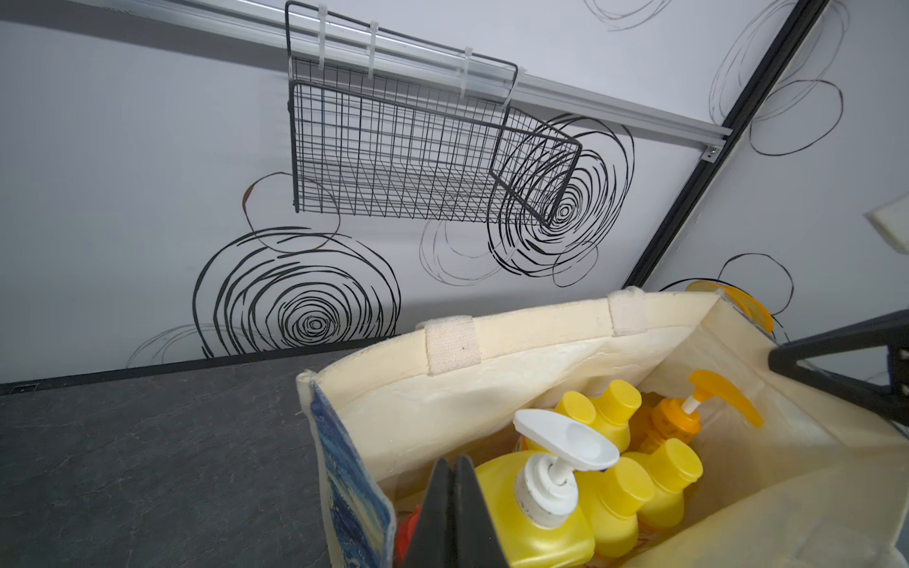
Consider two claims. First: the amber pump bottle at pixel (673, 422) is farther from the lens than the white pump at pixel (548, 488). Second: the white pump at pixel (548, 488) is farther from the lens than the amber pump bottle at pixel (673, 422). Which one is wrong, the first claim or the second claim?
The second claim
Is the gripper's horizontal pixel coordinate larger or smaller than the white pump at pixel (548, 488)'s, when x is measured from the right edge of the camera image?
Larger
